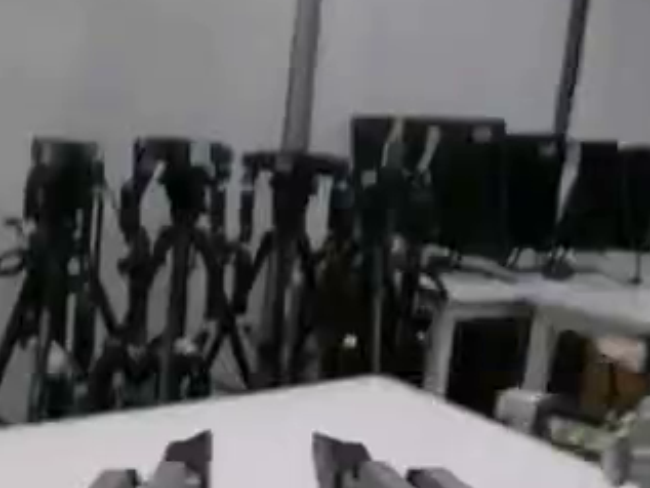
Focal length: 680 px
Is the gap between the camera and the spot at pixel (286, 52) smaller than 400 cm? Yes.
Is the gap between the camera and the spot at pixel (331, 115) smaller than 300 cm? Yes.
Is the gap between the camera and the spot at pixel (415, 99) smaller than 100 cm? No.
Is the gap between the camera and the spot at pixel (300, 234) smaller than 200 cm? Yes.
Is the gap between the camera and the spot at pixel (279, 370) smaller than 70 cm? No.
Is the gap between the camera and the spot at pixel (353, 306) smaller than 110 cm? No.
